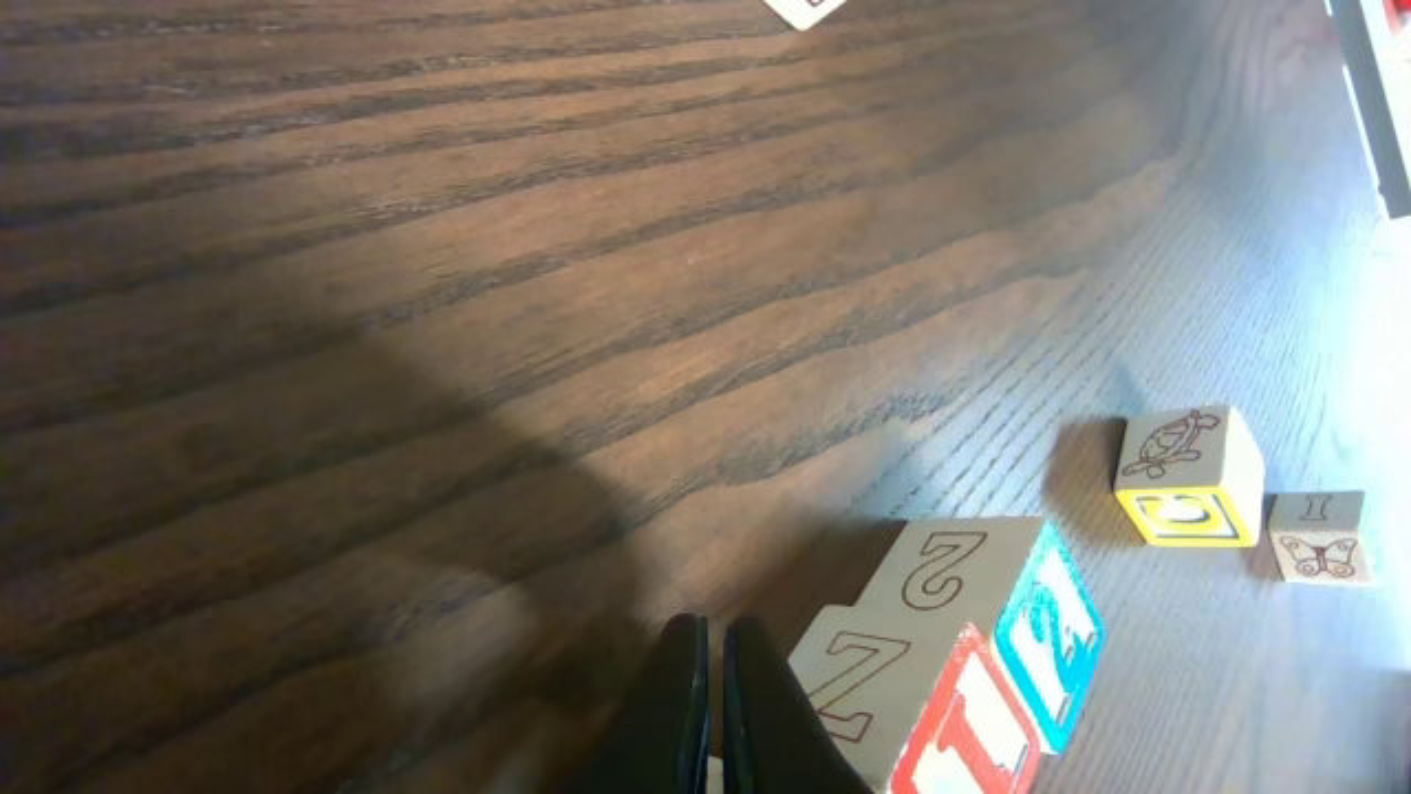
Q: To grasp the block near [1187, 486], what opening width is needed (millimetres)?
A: 41mm
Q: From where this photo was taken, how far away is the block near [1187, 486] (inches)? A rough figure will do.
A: 8in
